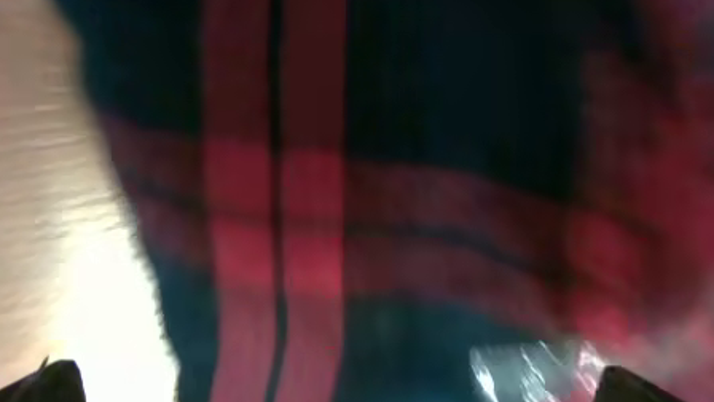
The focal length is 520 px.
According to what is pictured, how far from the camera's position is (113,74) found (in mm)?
133

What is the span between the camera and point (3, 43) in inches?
4.95

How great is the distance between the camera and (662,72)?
168mm

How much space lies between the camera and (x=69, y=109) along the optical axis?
133mm

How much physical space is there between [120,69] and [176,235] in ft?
0.154

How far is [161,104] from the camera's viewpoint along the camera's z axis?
136 mm

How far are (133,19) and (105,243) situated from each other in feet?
0.202

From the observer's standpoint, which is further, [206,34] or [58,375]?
[206,34]

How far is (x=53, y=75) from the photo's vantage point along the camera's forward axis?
0.427 feet

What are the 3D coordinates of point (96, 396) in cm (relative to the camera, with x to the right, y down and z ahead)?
(-8.2, 6.1, 15.6)

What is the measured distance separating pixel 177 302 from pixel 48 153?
0.054 m

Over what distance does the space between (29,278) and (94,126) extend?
1.90 inches

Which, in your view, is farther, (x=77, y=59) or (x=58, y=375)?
(x=77, y=59)

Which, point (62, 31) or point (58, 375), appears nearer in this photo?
point (58, 375)

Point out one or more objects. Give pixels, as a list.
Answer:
- plaid cloth (389, 171)

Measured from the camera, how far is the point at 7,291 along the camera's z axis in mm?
142

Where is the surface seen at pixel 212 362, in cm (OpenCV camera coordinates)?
(-4.5, 5.0, 15.8)

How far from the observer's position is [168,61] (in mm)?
133
